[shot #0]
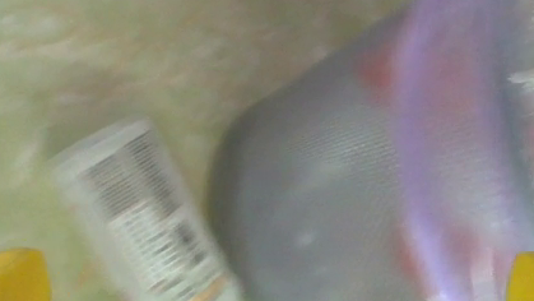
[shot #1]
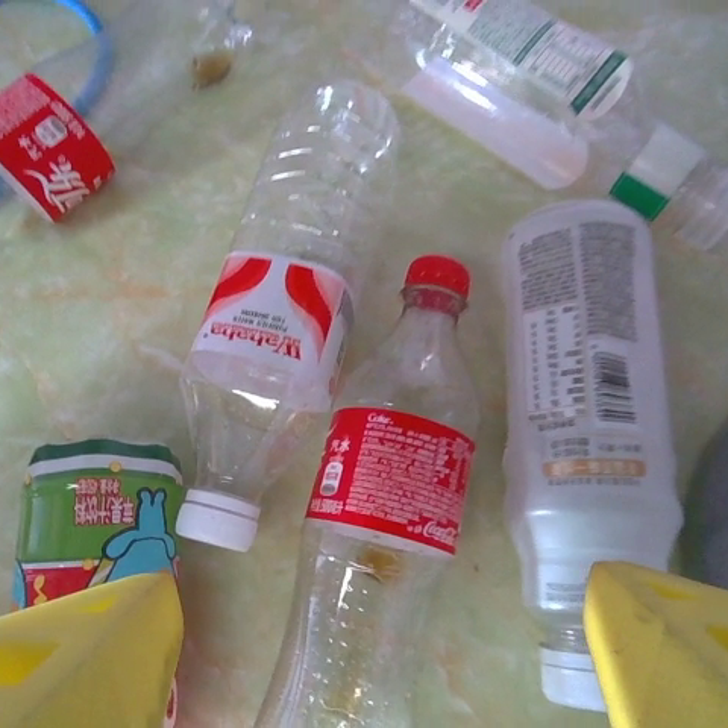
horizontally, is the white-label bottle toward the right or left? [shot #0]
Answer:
left
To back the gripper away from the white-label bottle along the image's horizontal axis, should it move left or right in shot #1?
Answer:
left
